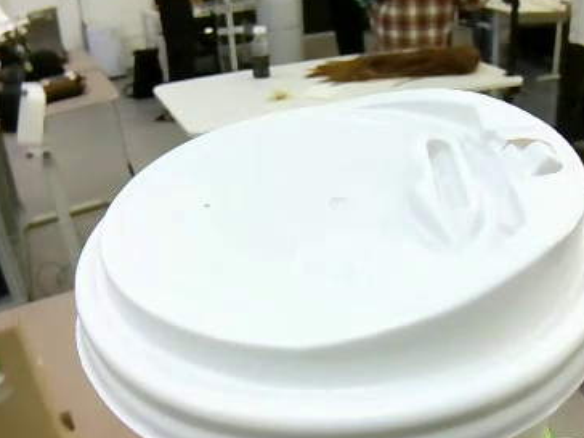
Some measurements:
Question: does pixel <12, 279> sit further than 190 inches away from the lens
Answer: No

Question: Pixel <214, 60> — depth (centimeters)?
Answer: 494.3 centimeters

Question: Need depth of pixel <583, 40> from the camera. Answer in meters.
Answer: 3.039 meters

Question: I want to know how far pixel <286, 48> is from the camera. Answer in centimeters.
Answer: 496.6 centimeters

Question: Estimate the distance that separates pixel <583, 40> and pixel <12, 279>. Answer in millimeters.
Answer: 3259 millimeters

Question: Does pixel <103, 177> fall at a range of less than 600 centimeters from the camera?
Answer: Yes

